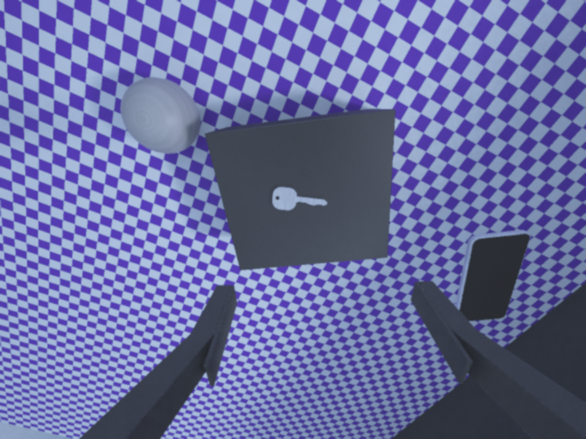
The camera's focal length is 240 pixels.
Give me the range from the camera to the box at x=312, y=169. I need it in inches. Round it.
8 inches
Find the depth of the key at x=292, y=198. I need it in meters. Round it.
0.22 meters
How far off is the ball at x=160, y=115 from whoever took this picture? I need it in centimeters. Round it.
20 centimeters
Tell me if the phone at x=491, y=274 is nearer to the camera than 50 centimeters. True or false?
true
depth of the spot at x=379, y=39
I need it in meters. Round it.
0.23 meters
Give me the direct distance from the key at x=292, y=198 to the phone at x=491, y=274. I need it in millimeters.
310 millimeters
